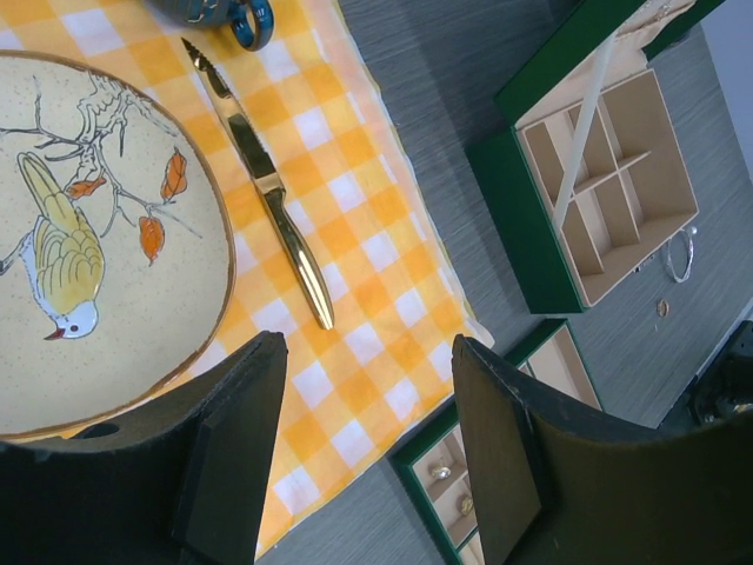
What's the approach distance from the fingertips to the plate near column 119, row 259 in centimeters? Digits only. 10.3
Which way is the plate, left or right of the gripper jaws? left
How far should the end effector advance along its axis to be level with the gold knife in centimeters? Digits only. 18.4
Lateral offset direction of the gold knife relative to the TCP: left or right? left
